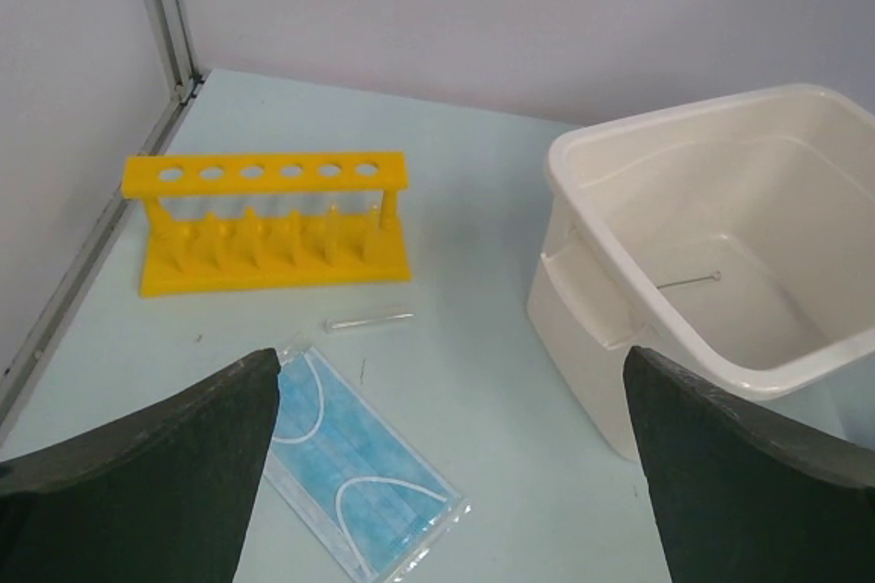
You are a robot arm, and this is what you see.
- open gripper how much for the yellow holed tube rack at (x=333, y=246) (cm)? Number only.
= 11
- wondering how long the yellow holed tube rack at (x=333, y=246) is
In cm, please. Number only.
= 22
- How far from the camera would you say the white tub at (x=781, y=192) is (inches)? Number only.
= 23
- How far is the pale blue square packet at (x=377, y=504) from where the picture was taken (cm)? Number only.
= 43
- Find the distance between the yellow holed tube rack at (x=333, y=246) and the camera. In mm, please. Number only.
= 537
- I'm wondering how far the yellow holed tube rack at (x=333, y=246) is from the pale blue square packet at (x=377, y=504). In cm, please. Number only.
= 23
